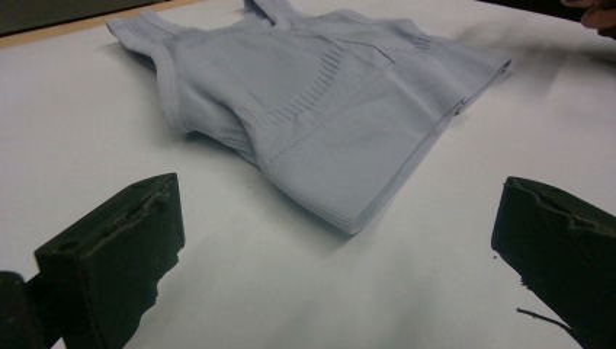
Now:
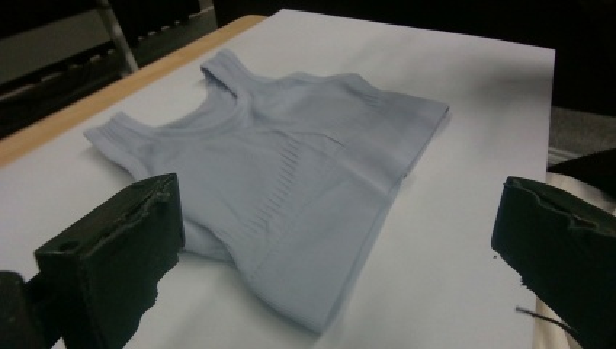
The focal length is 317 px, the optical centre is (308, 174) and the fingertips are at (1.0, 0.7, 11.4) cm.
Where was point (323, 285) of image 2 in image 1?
[355, 187]
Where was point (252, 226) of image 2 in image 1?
[278, 115]
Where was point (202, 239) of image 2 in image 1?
[218, 117]
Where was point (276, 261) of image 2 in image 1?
[303, 151]
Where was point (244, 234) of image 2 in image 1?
[268, 120]
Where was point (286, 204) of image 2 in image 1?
[321, 103]
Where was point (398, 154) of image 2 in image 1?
[455, 84]
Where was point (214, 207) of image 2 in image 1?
[237, 90]
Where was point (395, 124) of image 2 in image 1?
[448, 66]
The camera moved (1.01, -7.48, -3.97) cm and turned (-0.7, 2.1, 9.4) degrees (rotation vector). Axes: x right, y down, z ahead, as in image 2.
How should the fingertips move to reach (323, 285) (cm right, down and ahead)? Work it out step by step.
Match in image 1: (355, 187)
Lens distortion: small
Corrected for the turn = (355, 187) rotated by (0.7, -2.1, -9.4) degrees = (344, 176)
Shift in y = 176 - 285 = -109 px
Pixels from centre = 176 - 174 = 2 px
Depth = (focal length · move down - pixels from centre · move ahead) / shift = (317 · (-7.48) - 2 · (-3.97)) / (-109) = (-2371.16 - (-7.94)) / (-109) = -2363.22 / (-109) = 21.7 cm
Right of the camera = (x - centre x) · depth / focal length = (323 - 308) · 21.7 / 317 = 1.0 cm
Down from the camera = (y - centre y) · depth / focal length = (285 - 174) · 21.7 / 317 = 7.6 cm
From the fingertips = (right, down, depth) - fingertips = (1.0, 7.6, 21.7) - (1.0, 0.7, 11.4) = (0.0, 6.9, 10.3) cm
Between the fingers? no
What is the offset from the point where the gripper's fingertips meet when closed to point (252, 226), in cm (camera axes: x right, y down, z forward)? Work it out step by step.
Match in image 1: (278, 115)
Lens distortion: small
Corrected for the turn = (278, 115) rotated by (0.7, -2.1, -9.4) degrees = (257, 117)
Shift in y = 117 - 226 = -109 px
Pixels from centre = 117 - 174 = -57 px
Depth = (focal length · move down - pixels from centre · move ahead) / shift = (317 · (-7.48) - (-57) · (-3.97)) / (-109) = (-2371.16 - 226.29) / (-109) = -2597.45 / (-109) = 23.8 cm
Right of the camera = (x - centre x) · depth / focal length = (252 - 308) · 23.8 / 317 = -4.2 cm
Down from the camera = (y - centre y) · depth / focal length = (226 - 174) · 23.8 / 317 = 3.9 cm
From the fingertips = (right, down, depth) - fingertips = (-4.2, 3.9, 23.8) - (1.0, 0.7, 11.4) = (-5.2, 3.2, 12.4) cm
Between the fingers? no
